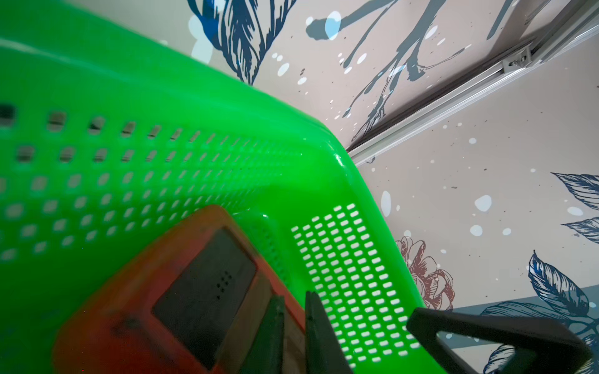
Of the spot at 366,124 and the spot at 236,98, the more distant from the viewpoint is the spot at 366,124.
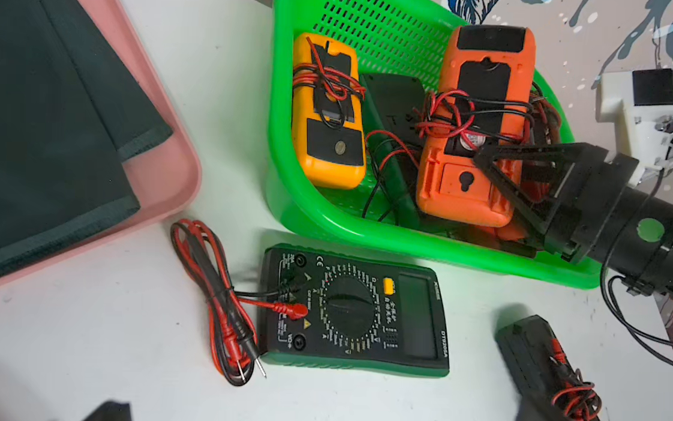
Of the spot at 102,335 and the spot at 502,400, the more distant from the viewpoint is the spot at 502,400.
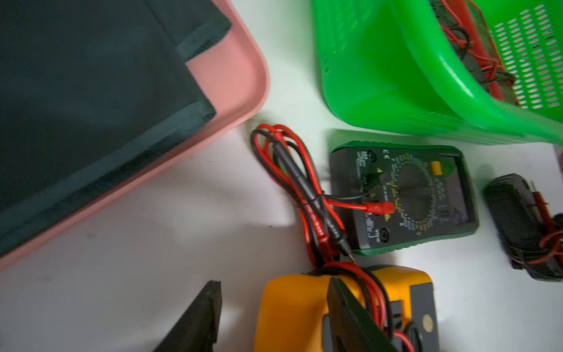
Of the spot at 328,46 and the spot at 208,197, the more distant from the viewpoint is the spot at 328,46.
